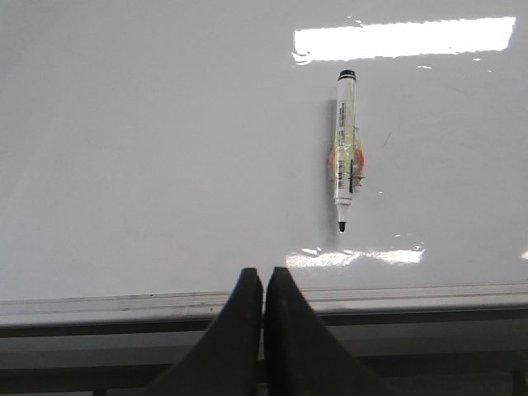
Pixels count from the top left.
Operator: Along whichever side is longest, how long is the marker near (345, 117)? Roughly is fine.
Robot: ~13cm.
Operator: Estimate depth: the marker near (345, 117). Roughly is fine.
Robot: ~34cm.
